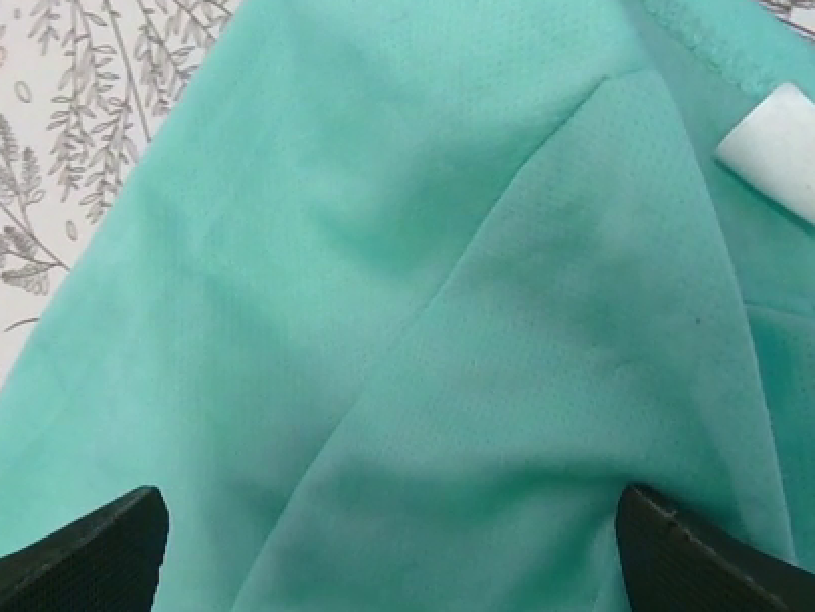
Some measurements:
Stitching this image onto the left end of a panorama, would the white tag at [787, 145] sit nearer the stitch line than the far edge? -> yes
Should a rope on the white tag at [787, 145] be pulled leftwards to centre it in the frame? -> yes
